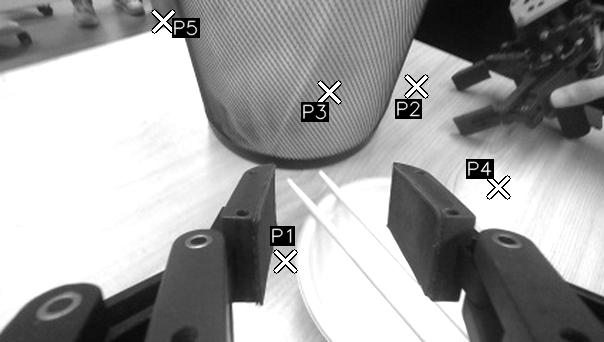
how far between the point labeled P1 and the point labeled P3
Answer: 5.2 inches
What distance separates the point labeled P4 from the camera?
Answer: 11.5 inches
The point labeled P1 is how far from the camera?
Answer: 9.0 inches
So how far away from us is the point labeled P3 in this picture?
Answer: 9.3 inches
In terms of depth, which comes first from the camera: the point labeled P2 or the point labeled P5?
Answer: The point labeled P2
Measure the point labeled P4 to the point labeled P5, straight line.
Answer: 80.2 inches
